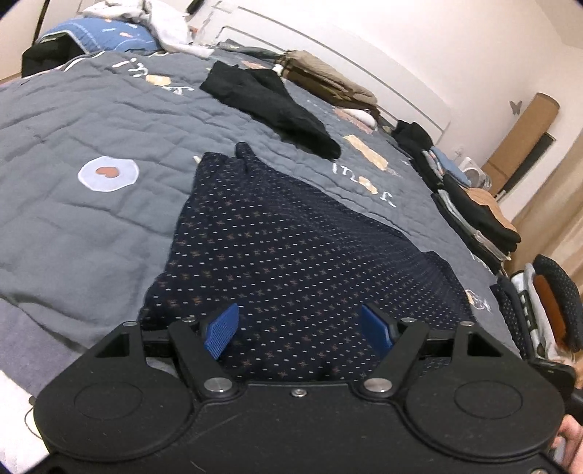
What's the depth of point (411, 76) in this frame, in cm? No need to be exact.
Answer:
152 cm
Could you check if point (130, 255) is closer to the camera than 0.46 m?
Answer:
yes
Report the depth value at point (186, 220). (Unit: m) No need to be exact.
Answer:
0.20 m
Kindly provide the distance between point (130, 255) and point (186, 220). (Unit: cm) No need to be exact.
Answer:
6 cm
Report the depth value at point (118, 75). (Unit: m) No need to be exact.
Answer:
0.38 m
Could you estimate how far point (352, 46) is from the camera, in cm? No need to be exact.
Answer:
142 cm
